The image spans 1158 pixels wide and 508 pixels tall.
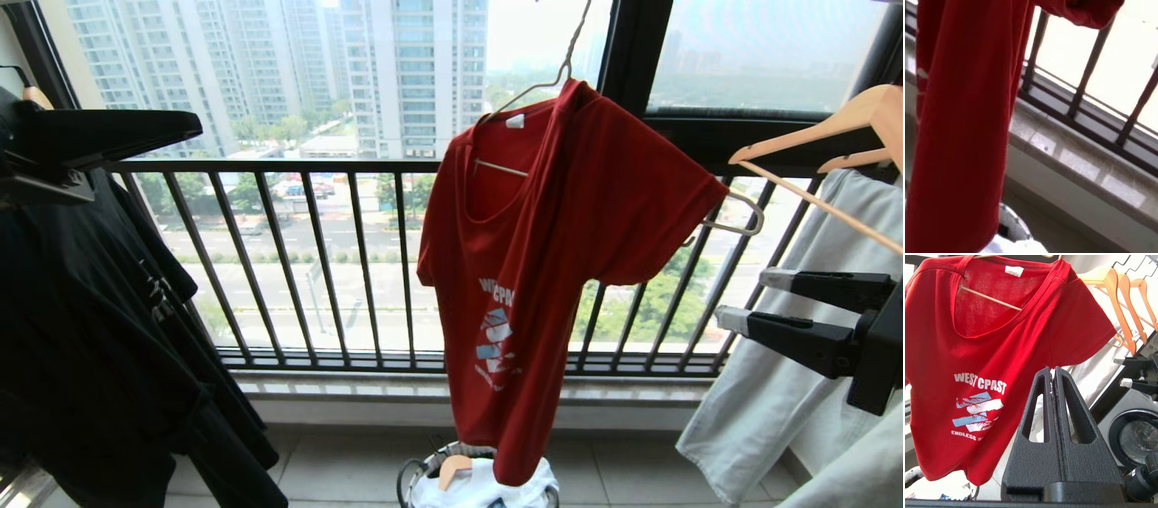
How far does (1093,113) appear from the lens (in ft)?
3.969

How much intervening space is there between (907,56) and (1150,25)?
62.4cm

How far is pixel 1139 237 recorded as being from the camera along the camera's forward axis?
4.047ft

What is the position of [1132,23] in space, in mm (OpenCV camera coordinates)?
(193, -200, 1001)

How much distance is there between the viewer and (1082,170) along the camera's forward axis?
1176mm

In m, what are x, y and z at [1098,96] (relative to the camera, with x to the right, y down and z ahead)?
(0.152, -0.070, 1.192)

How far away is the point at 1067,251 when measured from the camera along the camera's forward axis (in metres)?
1.345

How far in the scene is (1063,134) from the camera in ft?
4.037

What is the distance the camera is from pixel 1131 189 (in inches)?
45.72

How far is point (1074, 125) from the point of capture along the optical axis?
1194 mm

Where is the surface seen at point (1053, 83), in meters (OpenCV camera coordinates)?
(0.051, -0.106, 1.246)

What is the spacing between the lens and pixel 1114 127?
1192 mm

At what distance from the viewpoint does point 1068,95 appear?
1.238 metres
